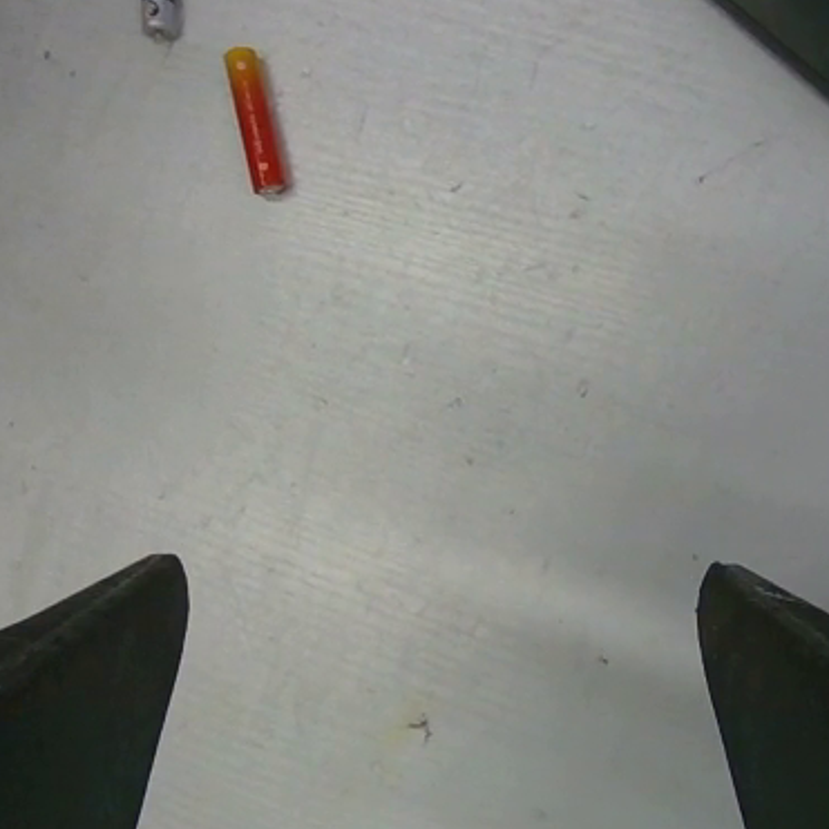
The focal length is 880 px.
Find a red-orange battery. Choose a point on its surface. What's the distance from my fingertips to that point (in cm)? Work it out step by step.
Where the fingertips would meet: at (438, 579), depth ≈ 14.9 cm
Red-orange battery: at (244, 68), depth ≈ 26.3 cm
Ahead = object depth − fingertip depth = 26.3 − 14.9 = 11.4 cm
Right of the fingertips ≈ -6.0 cm
Down from the fingertips ≈ -13.9 cm
Distance = √(ahead² + right² + down²) = √(11.4² + (-6.0)² + (-13.9)²) = 19.0 cm
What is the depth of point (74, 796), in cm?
10.5
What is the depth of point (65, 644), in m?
0.102
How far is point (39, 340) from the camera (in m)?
0.291
